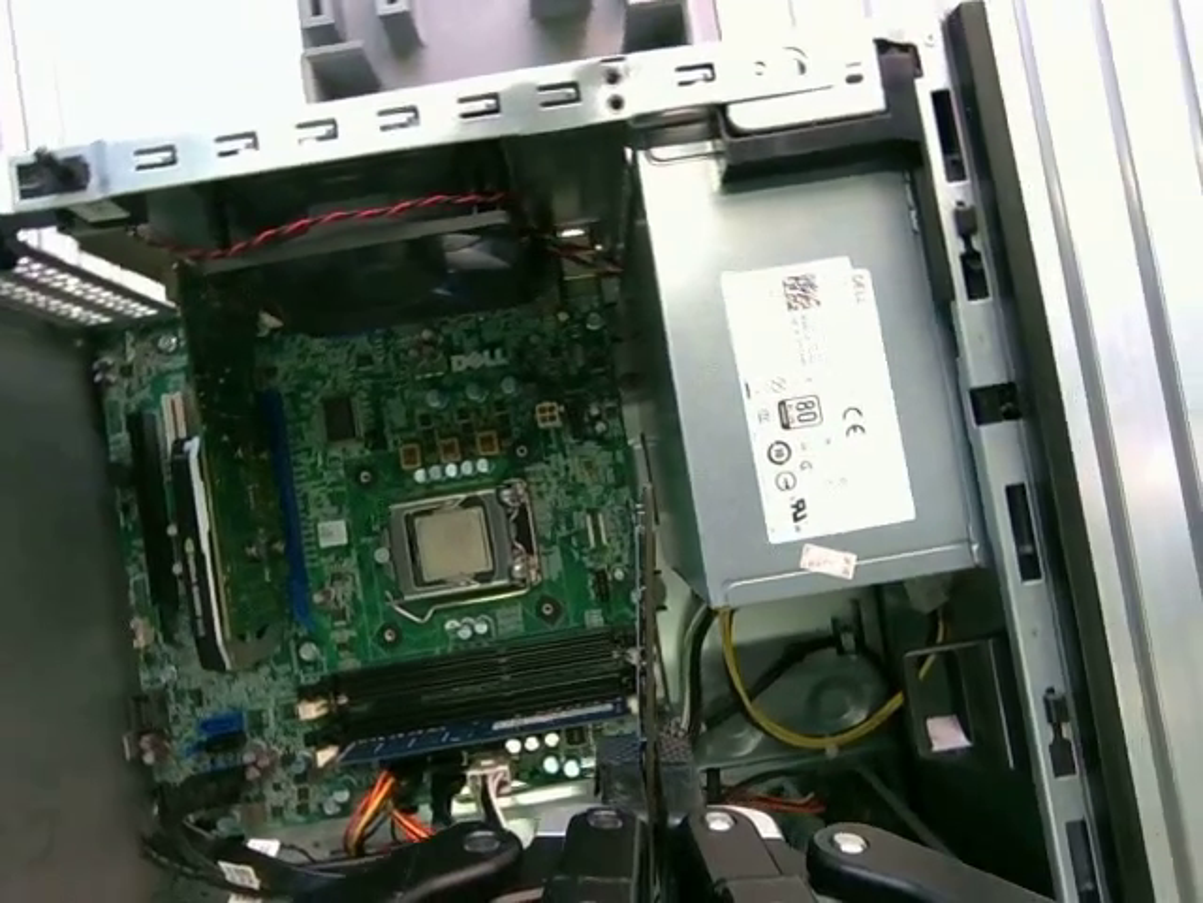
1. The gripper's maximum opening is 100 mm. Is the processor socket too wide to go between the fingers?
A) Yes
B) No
B) No
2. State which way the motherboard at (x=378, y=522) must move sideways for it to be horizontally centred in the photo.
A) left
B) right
B) right
